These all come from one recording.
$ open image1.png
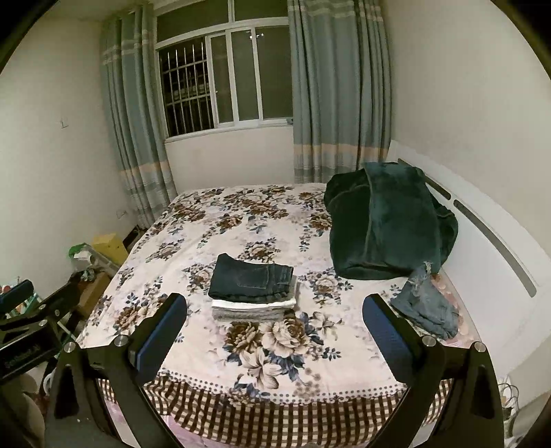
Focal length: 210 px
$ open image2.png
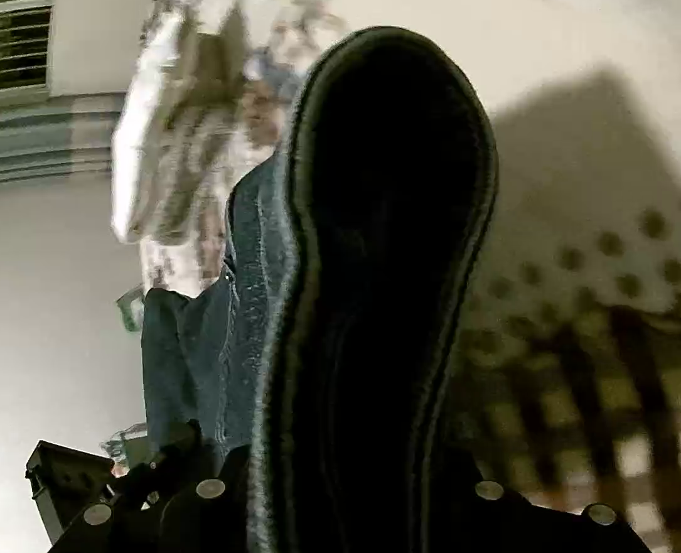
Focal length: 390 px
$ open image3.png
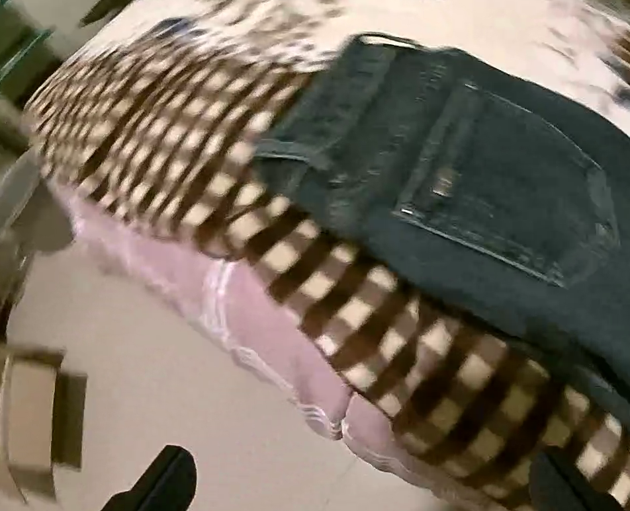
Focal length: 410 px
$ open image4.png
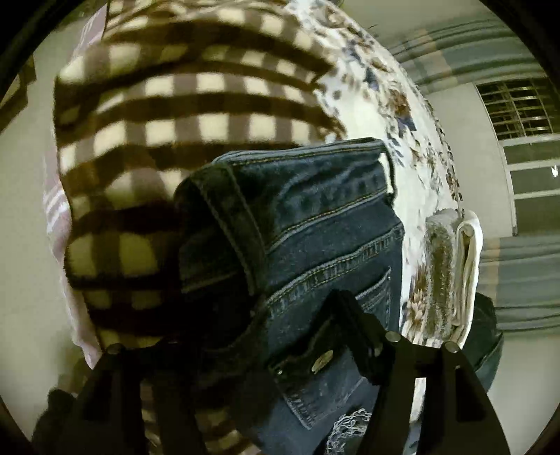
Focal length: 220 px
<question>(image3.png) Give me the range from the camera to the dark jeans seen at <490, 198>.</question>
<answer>21.0cm.</answer>
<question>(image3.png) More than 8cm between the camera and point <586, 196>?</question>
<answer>Yes.</answer>
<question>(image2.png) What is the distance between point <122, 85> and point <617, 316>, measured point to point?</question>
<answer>227.5cm.</answer>
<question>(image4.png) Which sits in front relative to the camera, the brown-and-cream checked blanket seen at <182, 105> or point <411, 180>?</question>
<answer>The brown-and-cream checked blanket seen at <182, 105>.</answer>
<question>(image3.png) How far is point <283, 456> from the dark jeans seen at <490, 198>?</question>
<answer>59.3cm.</answer>
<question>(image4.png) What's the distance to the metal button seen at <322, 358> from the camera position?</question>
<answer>10.9cm.</answer>
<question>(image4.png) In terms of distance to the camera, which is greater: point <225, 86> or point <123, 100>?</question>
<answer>Point <225, 86>.</answer>
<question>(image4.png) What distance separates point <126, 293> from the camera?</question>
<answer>7.7cm.</answer>
